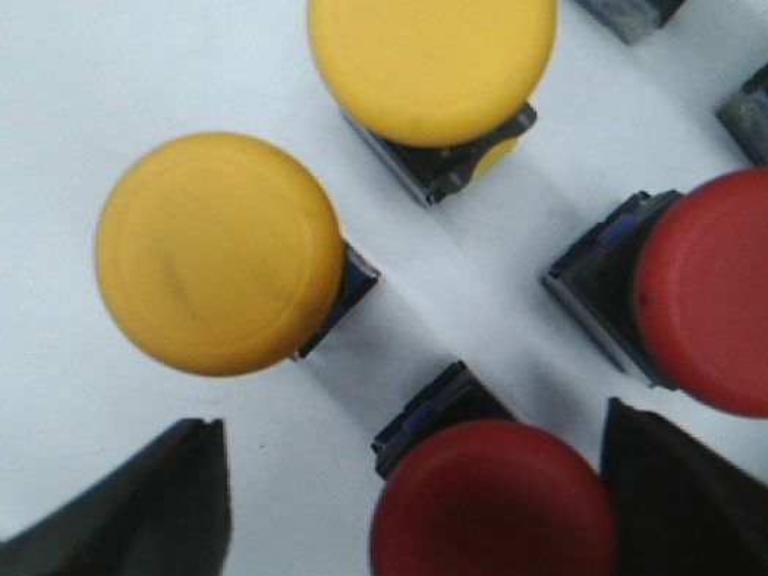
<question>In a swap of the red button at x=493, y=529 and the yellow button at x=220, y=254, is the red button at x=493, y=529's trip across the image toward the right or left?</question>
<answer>left</answer>
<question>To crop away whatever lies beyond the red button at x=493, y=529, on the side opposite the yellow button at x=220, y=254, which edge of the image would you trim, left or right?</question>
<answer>right</answer>
